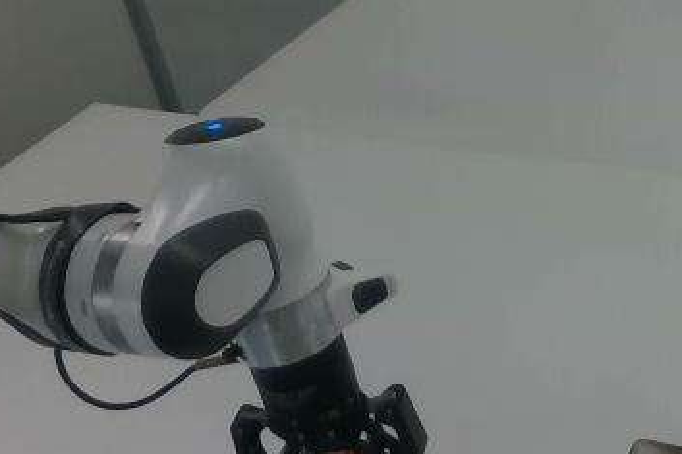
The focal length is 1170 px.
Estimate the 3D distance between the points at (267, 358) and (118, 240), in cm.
15.1
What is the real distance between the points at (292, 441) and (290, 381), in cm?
7.3
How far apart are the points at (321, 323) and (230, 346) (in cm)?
7.1
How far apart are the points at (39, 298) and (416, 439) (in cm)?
31.1
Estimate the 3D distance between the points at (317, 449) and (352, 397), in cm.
6.1
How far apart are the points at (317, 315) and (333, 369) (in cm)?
5.1
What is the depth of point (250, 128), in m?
0.804
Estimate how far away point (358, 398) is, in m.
0.910
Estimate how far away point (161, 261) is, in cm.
73.6
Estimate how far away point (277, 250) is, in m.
0.820
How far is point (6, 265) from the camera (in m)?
0.768
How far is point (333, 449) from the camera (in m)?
0.927
